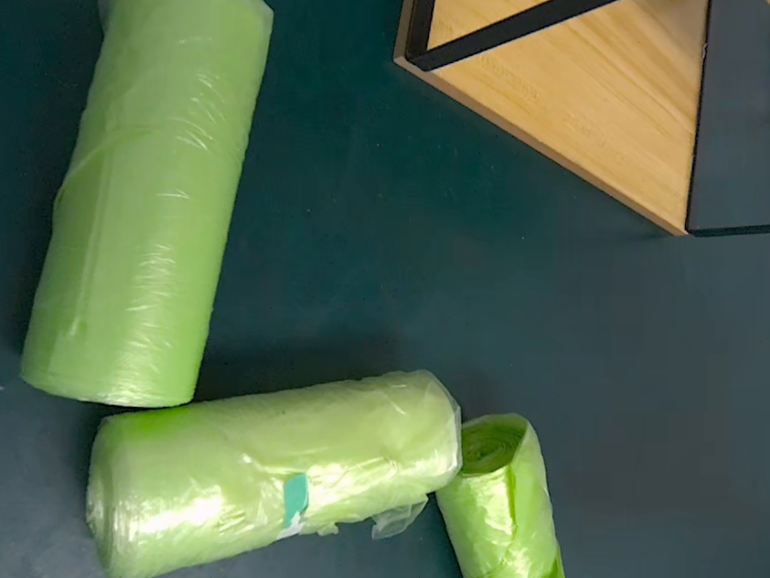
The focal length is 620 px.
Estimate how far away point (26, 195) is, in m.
0.206
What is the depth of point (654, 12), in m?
0.443
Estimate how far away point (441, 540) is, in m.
0.329
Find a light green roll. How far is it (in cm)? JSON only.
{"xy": [212, 479], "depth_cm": 20.4}
